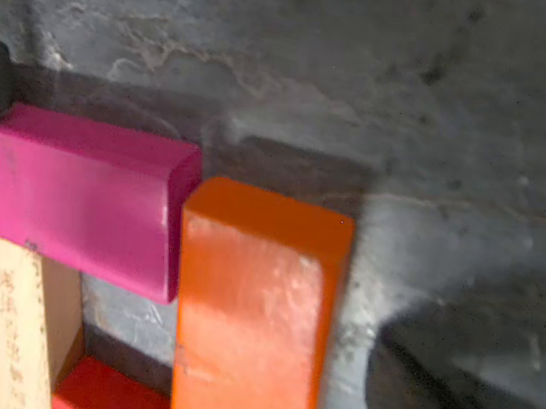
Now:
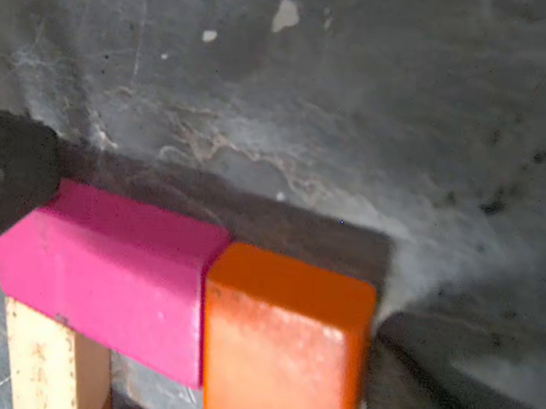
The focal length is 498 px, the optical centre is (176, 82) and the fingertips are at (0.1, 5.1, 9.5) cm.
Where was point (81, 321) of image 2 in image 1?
[48, 244]
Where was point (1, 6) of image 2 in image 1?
out of view
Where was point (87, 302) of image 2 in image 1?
[54, 223]
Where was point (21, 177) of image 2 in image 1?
out of view
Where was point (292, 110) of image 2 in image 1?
[237, 2]
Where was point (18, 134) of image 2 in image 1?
out of view
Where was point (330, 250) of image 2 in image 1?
[284, 145]
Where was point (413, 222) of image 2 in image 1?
[358, 102]
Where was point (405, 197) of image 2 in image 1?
[349, 78]
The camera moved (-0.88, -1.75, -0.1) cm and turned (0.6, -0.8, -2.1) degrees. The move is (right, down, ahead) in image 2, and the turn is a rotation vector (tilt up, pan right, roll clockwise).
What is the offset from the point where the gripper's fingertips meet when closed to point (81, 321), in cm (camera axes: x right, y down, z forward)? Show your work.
Match in image 1: (48, 244)
Lens distortion: small
With the camera's turn undone = (48, 244) rotated by (-0.6, 0.8, 2.1) degrees = (49, 245)
Disparity in y = 245 - 321 = -76 px
Pixels from centre = 245 - 82 = 163 px
Depth = (focal length * move down - pixels from centre * move ahead) / disparity = (498 * (-1.75) - 163 * (-0.1)) / (-76) = (-871.5 - (-16.3)) / (-76) = -855.2 / (-76) = 11.3 cm
Right of the camera ~ -2.2 cm
Down from the camera ~ 5.1 cm
From the fingertips = (right, down, depth) - fingertips = (-2.2, 5.1, 11.3) - (0.1, 5.1, 9.5) = (-2.3, 0.0, 1.8) cm
If I closed now, would that point be between the fingertips? no
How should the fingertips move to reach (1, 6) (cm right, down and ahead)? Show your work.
Match in image 1: out of view, so can't triangulate
Estimated depth ~ 13.0 cm
Right of the camera = (x - centre x) * depth / focal length = (1 - 176) * 13.0 / 498 = -4.6 cm
Down from the camera = (y - centre y) * depth / focal length = (6 - 82) * 13.0 / 498 = -2.0 cm
From the fingertips = (right, down, depth) - fingertips = (-4.6, -2.0, 13.0) - (0.1, 5.1, 9.5) = (-4.7, -7.1, 3.5) cm
If I closed now, would that point be between the fingertips? no
